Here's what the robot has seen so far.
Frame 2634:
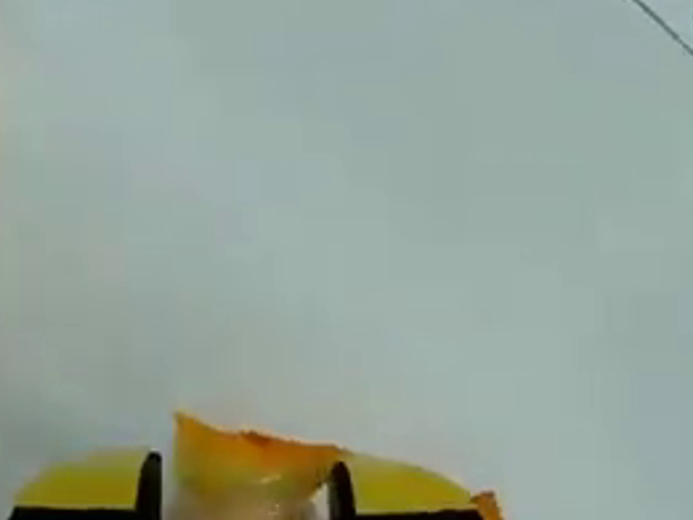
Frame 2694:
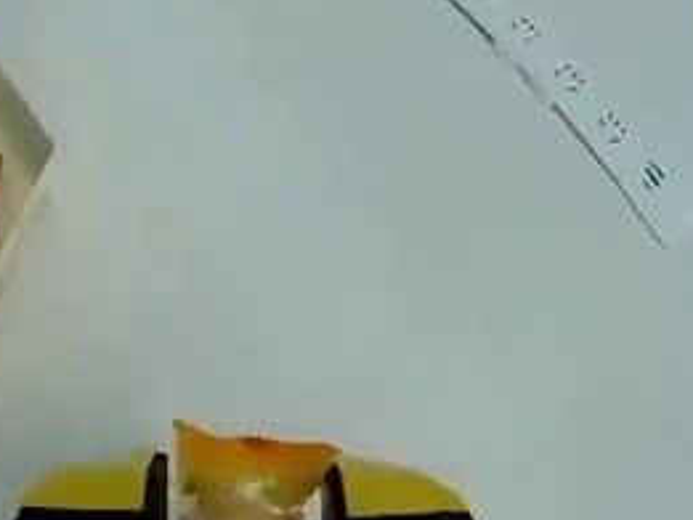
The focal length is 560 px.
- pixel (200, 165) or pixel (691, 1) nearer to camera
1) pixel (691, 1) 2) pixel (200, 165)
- 2
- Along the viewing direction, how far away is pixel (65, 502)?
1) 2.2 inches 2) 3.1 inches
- 2
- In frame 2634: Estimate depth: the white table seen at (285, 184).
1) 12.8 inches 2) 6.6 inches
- 2
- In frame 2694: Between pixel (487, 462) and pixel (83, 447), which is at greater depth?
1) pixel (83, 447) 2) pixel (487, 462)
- 2
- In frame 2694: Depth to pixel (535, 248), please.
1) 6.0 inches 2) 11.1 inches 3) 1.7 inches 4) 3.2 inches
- 2
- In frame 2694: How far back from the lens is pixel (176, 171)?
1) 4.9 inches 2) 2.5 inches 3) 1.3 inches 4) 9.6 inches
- 4
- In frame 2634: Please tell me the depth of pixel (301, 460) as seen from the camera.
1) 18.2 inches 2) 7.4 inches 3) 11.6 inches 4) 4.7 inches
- 4
